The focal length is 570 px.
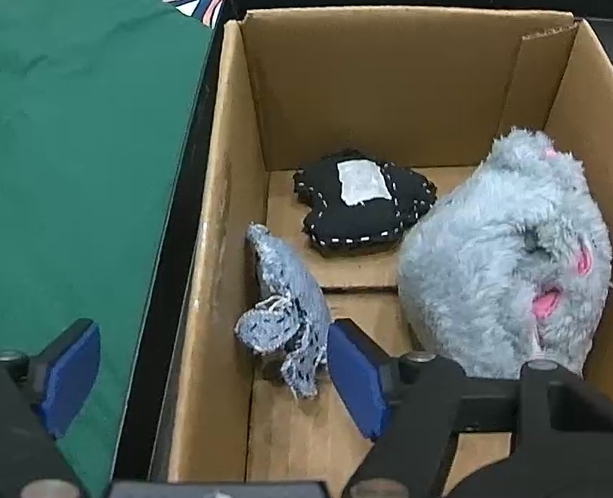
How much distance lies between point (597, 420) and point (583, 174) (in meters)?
0.13

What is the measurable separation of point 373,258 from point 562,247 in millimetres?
91

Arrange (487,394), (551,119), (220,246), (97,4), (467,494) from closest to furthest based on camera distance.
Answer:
(467,494) → (487,394) → (220,246) → (551,119) → (97,4)

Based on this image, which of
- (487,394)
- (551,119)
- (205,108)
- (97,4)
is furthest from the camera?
(97,4)

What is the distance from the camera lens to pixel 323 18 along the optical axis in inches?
8.34

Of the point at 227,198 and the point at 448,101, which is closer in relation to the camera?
the point at 227,198

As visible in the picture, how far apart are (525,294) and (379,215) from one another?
0.268 ft

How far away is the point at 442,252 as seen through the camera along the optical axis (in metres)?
0.19

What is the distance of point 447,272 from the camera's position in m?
0.18

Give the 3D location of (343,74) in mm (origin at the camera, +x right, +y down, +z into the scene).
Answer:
(17, -74, 234)

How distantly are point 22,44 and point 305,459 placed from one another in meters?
0.40

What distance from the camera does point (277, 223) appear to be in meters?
0.27

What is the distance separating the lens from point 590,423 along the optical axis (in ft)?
0.27

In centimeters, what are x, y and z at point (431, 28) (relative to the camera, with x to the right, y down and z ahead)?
(5.3, -8.8, 21.3)

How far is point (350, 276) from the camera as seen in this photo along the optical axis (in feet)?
0.81

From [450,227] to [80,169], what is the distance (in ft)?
0.76

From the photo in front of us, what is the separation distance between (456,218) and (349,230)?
0.06 m

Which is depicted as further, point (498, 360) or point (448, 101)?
point (448, 101)

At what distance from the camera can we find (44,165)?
327mm

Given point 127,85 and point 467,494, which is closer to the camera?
point 467,494

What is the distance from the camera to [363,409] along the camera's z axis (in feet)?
0.38

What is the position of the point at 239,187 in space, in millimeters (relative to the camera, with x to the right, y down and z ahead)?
(-24, -22, 200)

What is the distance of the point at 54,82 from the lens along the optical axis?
0.37m
